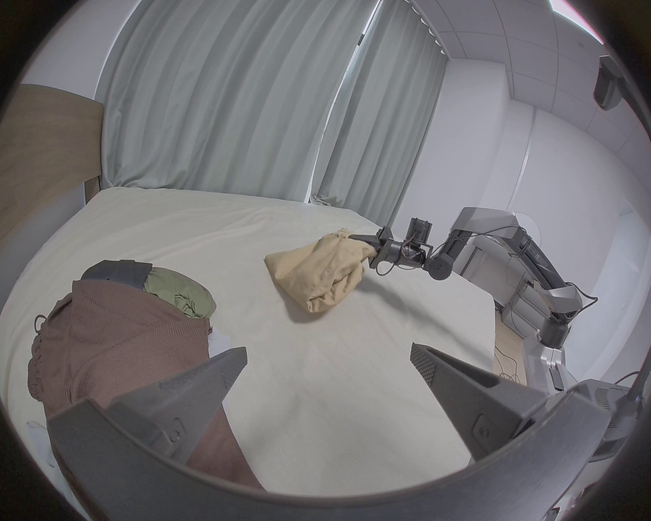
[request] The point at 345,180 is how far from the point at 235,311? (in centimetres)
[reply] 152 cm
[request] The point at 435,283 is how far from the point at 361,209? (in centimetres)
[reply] 137 cm
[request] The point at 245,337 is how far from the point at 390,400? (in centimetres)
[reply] 26 cm
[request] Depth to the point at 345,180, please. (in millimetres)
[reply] 1521 mm
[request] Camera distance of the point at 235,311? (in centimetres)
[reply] 29 cm
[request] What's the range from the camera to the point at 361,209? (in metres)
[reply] 1.89 m
